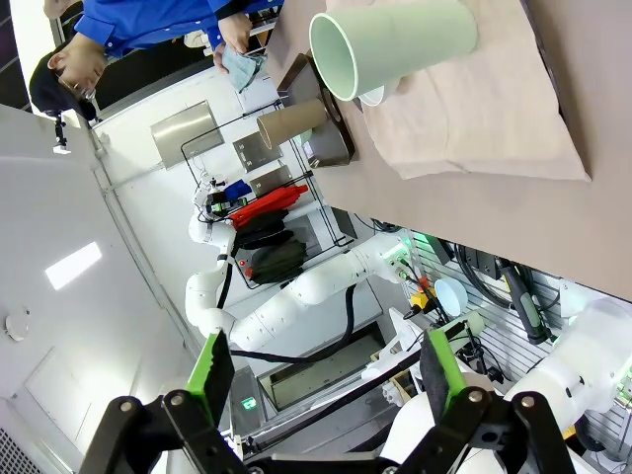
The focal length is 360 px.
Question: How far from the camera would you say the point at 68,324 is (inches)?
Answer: 82.0 inches.

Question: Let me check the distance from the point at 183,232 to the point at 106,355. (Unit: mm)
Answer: 2216 millimeters.

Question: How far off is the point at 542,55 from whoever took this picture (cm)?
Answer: 23.0 centimeters.

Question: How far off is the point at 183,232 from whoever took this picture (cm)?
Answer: 437.0 centimeters.

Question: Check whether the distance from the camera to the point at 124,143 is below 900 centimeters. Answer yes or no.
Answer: Yes.

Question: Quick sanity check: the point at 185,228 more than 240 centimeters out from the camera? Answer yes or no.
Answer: Yes.

